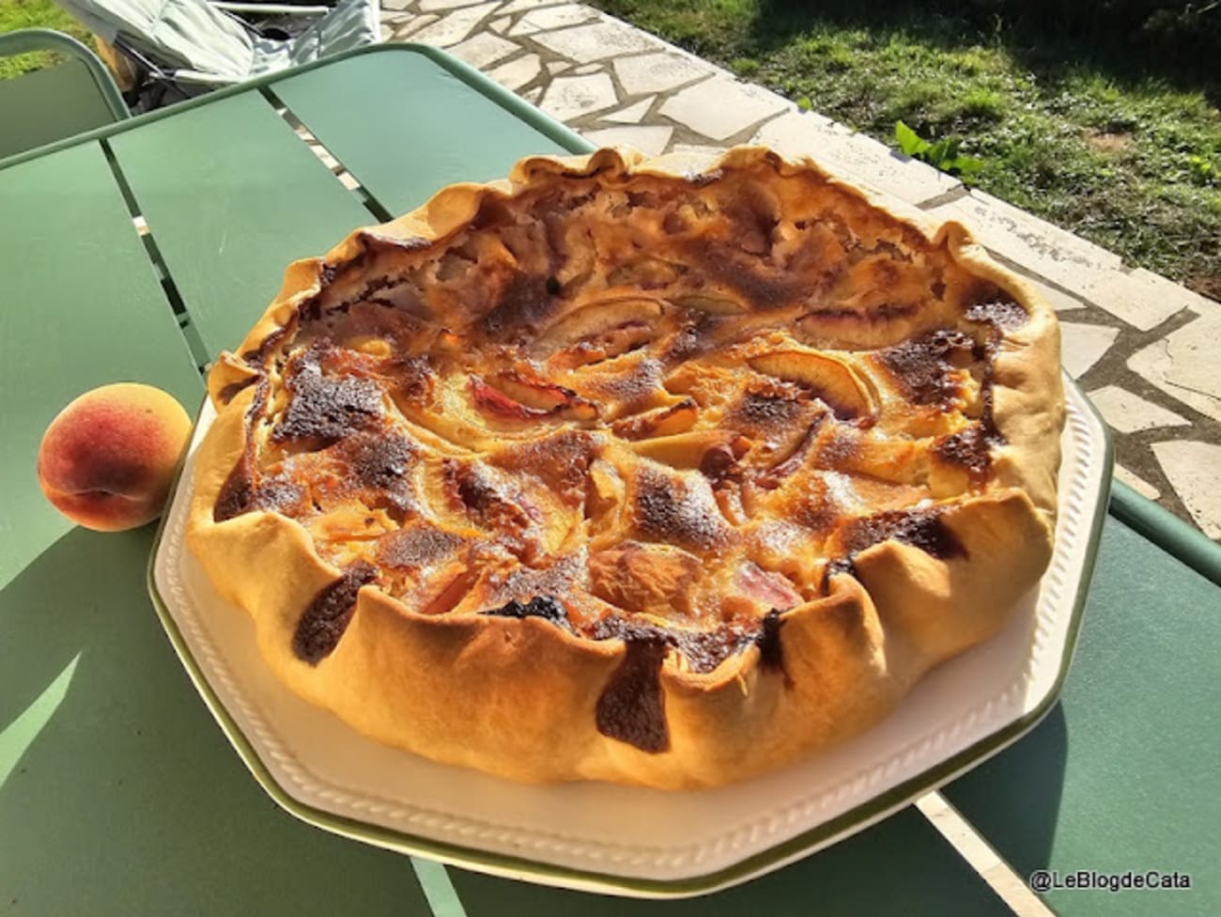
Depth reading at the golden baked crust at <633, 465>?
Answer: About 59.5 cm
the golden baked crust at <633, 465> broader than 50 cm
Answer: No
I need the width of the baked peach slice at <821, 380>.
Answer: About 1.5 cm
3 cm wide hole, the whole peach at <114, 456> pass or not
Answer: No
